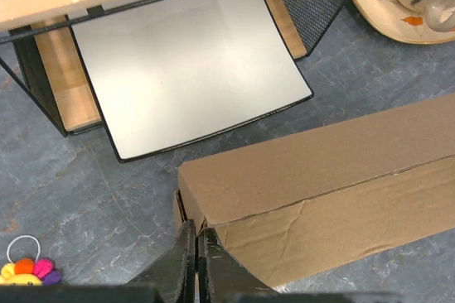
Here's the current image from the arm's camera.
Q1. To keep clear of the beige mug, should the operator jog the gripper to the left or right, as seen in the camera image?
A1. left

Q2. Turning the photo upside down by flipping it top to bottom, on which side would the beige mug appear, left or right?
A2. right

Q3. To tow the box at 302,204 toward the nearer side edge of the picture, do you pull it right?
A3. yes

